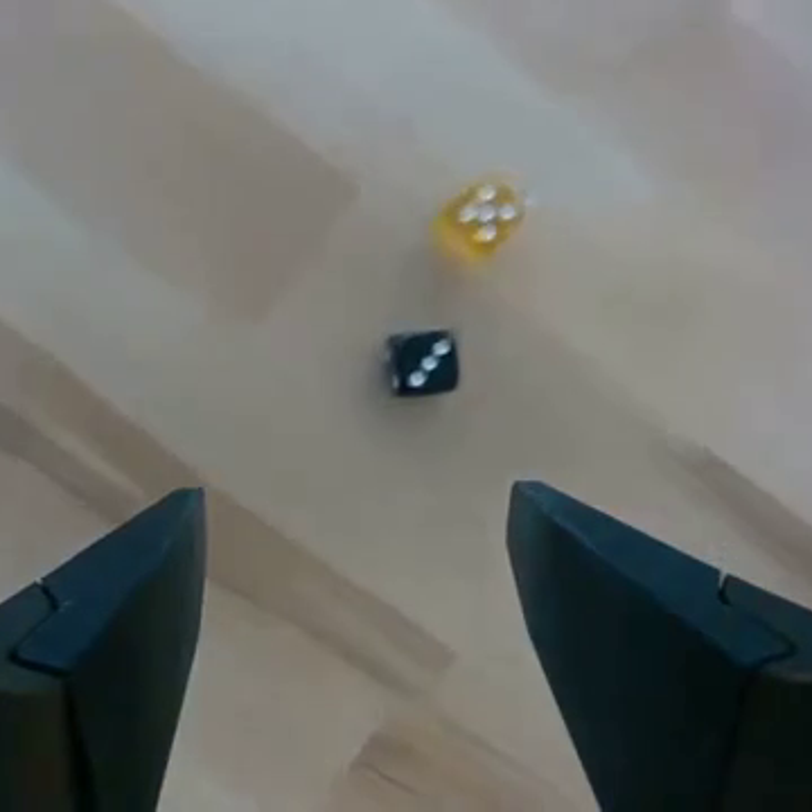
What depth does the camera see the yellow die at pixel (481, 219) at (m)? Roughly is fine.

0.16 m

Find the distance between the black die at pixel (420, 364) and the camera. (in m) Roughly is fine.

0.16 m

